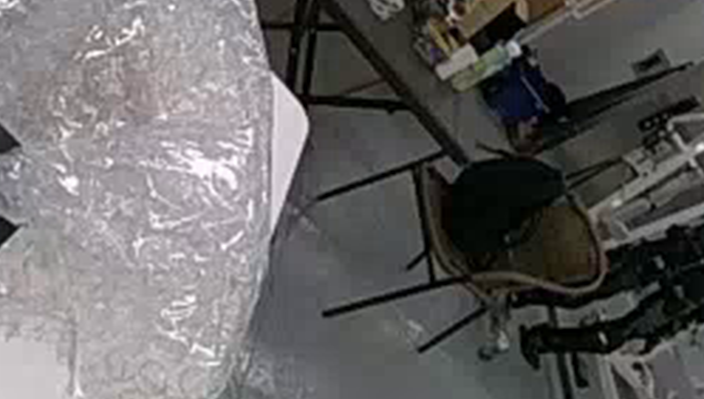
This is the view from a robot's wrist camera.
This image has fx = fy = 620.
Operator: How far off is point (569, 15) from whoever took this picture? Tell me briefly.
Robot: The z-distance from the camera to point (569, 15) is 358.7cm.
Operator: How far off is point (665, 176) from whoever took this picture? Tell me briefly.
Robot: The z-distance from the camera to point (665, 176) is 337.4cm.
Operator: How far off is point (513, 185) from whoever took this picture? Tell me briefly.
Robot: The z-distance from the camera to point (513, 185) is 201.1cm.
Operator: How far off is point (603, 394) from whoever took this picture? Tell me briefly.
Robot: The z-distance from the camera to point (603, 394) is 370.9cm.
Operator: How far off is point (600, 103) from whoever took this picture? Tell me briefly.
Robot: The z-distance from the camera to point (600, 103) is 452.1cm.
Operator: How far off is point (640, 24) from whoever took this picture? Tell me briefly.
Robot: The z-distance from the camera to point (640, 24) is 504.9cm.
